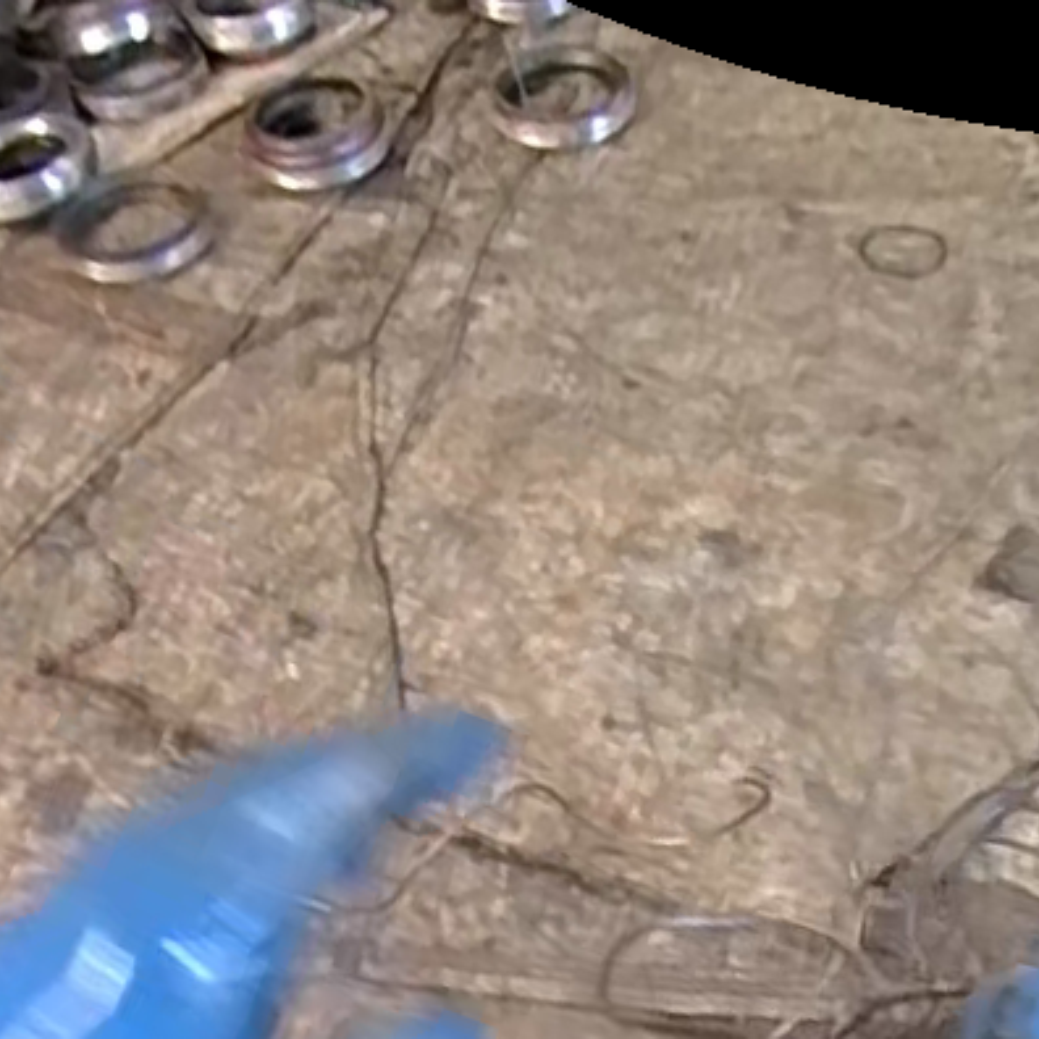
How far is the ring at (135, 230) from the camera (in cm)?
148.1
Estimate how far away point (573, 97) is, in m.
1.58
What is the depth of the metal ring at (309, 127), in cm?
155.8
